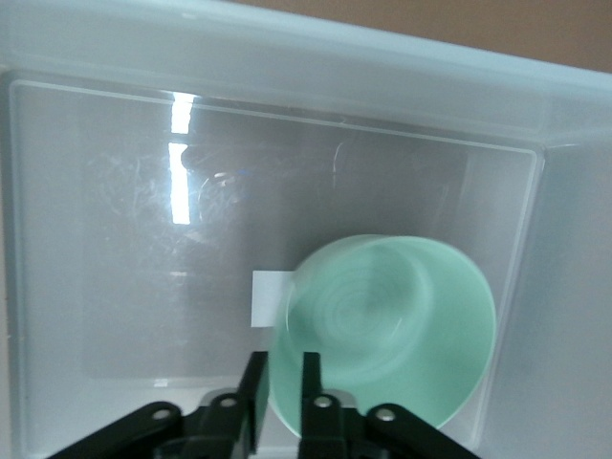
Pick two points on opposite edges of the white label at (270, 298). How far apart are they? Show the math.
Actual span: about 3.4 cm
Edges: (269, 327), (272, 270)
Span in the image = sqrt((272 - 269)^2 + (327 - 270)^2) = 57 px
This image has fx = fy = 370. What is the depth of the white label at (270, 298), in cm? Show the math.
Distance from the camera = focal length * actual span / span in the image = 370 * 3.4 / 57 = 22.1 cm
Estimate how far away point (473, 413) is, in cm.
25.3
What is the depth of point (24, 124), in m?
0.174
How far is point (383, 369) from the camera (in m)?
0.226
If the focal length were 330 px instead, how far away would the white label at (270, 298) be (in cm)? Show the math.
Distance from the camera = focal length * actual span / span in the image = 330 * 3.4 / 57 = 19.7 cm
